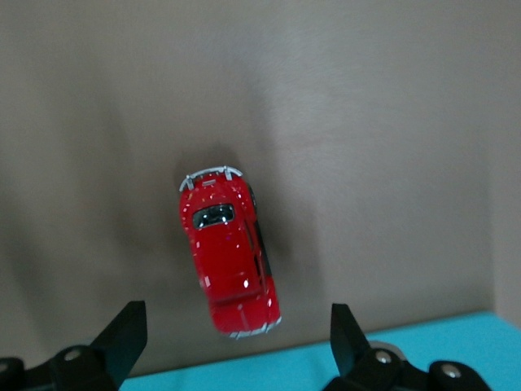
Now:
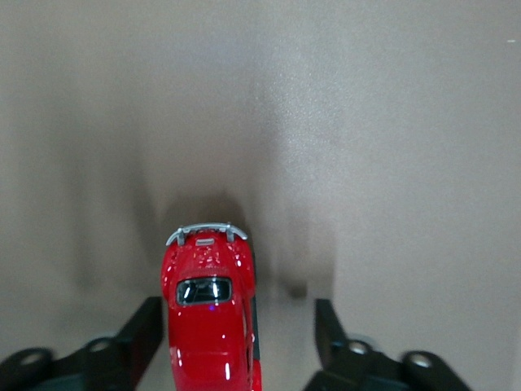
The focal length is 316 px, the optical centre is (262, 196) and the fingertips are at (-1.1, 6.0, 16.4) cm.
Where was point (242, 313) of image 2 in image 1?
[248, 229]
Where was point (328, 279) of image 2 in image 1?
[323, 204]
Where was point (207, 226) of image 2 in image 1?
[208, 170]
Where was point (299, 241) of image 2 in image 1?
[293, 175]
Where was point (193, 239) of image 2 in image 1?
[200, 183]
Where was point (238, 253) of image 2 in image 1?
[237, 187]
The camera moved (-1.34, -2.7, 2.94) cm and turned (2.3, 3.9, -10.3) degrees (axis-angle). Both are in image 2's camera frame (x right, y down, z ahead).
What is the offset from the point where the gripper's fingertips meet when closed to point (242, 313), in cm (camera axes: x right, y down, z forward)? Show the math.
Match in image 1: (248, 229)
Lens distortion: small
Without the rotation = (248, 229) rotated by (-2.3, -3.9, 10.3) degrees = (219, 237)
Parallax in y = 237 - 313 = -76 px
Pixels from centre = 237 - 196 = 41 px
Depth = (focal length × move down - pixels from centre × move ahead) / parallax = (316 × (-2.7) - 41 × 2.94) / (-76) = (-853.2 - 120.54) / (-76) = -973.74 / (-76) = 12.8 cm
Right of the camera = (x - centre x) × depth / focal length = (242 - 262) × 12.8 / 316 = -0.8 cm
Down from the camera = (y - centre y) × depth / focal length = (313 - 196) × 12.8 / 316 = 4.7 cm
Offset = (right, down, depth) - fingertips = (-0.8, 4.7, 12.8) - (-1.1, 6.0, 16.4) = (0.3, -1.3, -3.6) cm
If I closed now, would that point be between the fingertips? maybe
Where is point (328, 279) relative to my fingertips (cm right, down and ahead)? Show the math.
Match in image 1: (323, 204)
Lens distortion: small
Without the rotation = (323, 204) rotated by (-2.3, -3.9, 10.3) degrees = (298, 225)
Parallax in y = 225 - 279 = -54 px
Pixels from centre = 225 - 196 = 29 px
Depth = (focal length × move down - pixels from centre × move ahead) / parallax = (316 × (-2.7) - 29 × 2.94) / (-54) = (-853.2 - 85.26) / (-54) = -938.46 / (-54) = 17.4 cm
Right of the camera = (x - centre x) × depth / focal length = (328 - 262) × 17.4 / 316 = 3.6 cm
Down from the camera = (y - centre y) × depth / focal length = (279 - 196) × 17.4 / 316 = 4.6 cm
Offset = (right, down, depth) - fingertips = (3.6, 4.6, 17.4) - (-1.1, 6.0, 16.4) = (4.7, -1.4, 1.0) cm
If I closed now, would that point be between the fingertips? maybe
